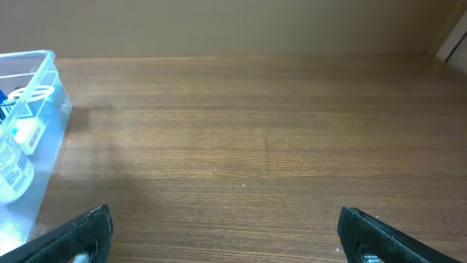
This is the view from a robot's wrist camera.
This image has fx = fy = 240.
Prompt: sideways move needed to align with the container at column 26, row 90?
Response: Left by 24 cm.

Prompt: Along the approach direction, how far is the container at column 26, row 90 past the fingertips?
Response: About 20 cm.

